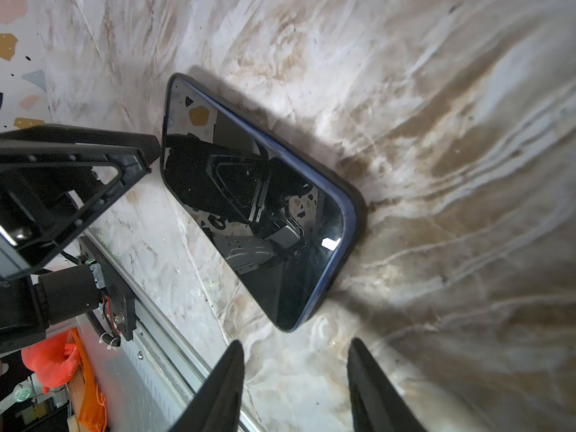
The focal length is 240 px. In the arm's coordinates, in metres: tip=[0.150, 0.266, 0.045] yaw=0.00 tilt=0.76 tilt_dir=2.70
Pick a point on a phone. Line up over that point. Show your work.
Phone: at (276, 210)
Going straight down, the gripper lands at: (334, 317)
Offset right in the image: about -0.021 m
Offset up in the image: about 0.048 m
Image right, in the arm's axes = (cos(yaw), sin(yaw)) = (cos(0.00), sin(0.00)) = (1.000, 0.000)
Image up, in the arm's axes = (-sin(yaw), cos(yaw)) = (0.000, 1.000)
Move = offset right * image right + offset up * image up = -0.021 * (1.000, 0.000) + 0.048 * (0.000, 1.000) = (-0.021, 0.048) m
New position = tip + move = (0.150, 0.266) + (-0.021, 0.048) = (0.129, 0.314) m
Length of the move = sqrt((-0.021)^2 + 0.048^2) = 0.052 m
Lined up before the move (within 0.02 m)? 0.052 >= 0.02, so no
